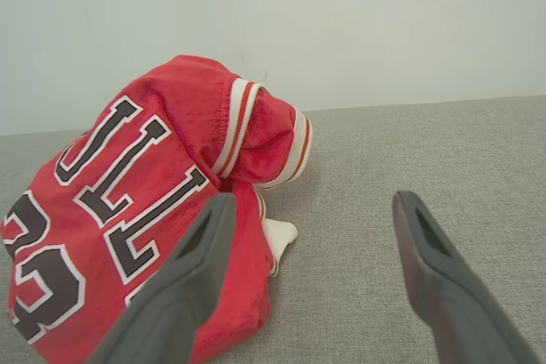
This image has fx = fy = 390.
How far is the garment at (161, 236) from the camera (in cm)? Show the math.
Actual span ~ 20.3 cm
Opposite edges: (41, 357), (292, 106)
Apparent span = sqrt((292 - 41)**2 + (357 - 106)**2) = 355 px
Distance = focal length * actual span / apparent span = 390 * 20.3 / 355 = 22.3 cm
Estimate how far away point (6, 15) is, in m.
0.623
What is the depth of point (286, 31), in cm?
61.8
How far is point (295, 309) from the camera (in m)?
0.238
